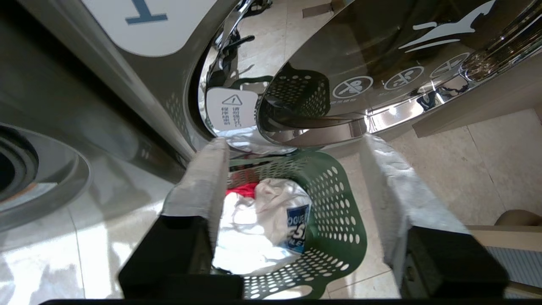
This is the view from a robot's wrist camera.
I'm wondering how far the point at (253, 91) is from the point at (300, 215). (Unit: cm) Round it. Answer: 51 cm.
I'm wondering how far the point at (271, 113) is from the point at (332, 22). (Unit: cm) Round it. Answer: 17 cm.
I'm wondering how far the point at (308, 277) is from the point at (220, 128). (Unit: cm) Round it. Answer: 37 cm.
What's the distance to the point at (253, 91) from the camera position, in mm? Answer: 312 mm.
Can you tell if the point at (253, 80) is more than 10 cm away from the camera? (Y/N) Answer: Y.
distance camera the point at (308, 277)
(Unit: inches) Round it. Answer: 22 in.
